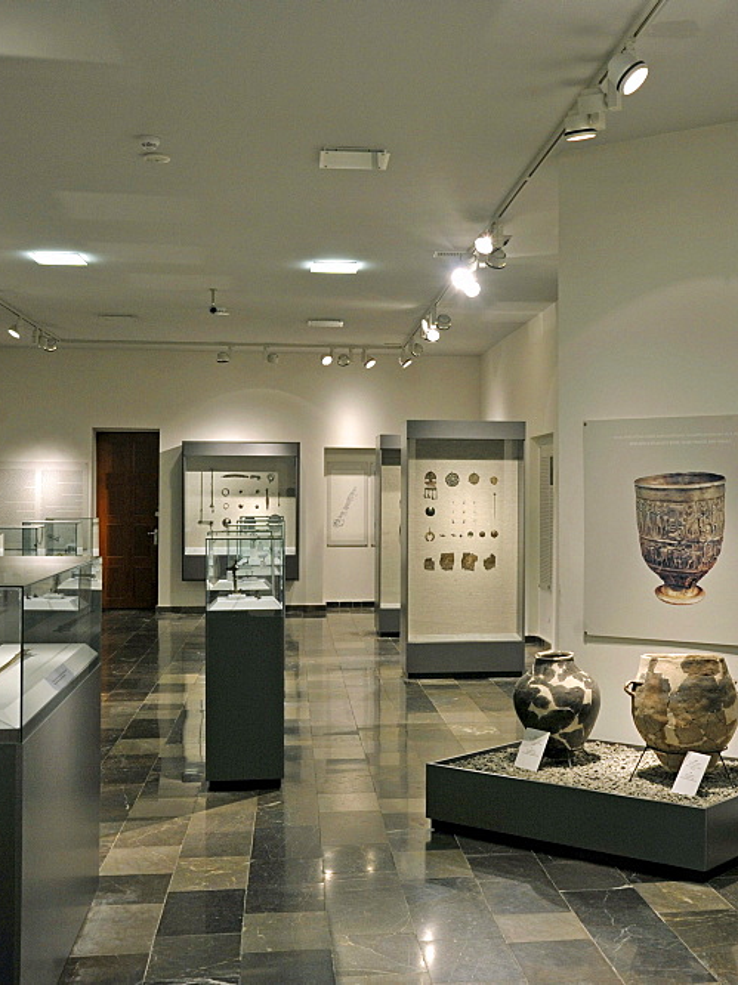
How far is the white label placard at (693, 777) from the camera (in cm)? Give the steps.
Opposite edges: (700, 752), (682, 795)
True span ~ 21.3 cm
Span in the image = sqrt((700 - 682)**2 + (795 - 752)**2) = 47 px
Focal length ~ 1180 px
Depth = focal length * true span / span in the image = 1180 * 21.3 / 47 = 534.8 cm
